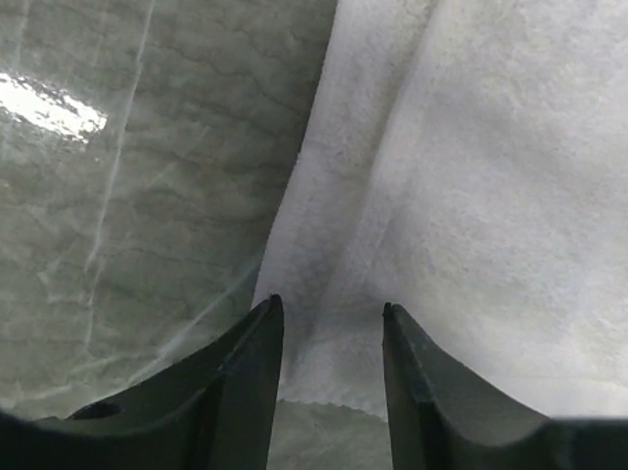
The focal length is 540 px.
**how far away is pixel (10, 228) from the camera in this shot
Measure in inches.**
5

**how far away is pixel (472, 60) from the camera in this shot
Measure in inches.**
5

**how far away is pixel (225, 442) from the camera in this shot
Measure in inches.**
3

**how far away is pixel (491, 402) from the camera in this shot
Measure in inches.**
3

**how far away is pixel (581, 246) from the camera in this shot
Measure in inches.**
6

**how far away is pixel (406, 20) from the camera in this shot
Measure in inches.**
5

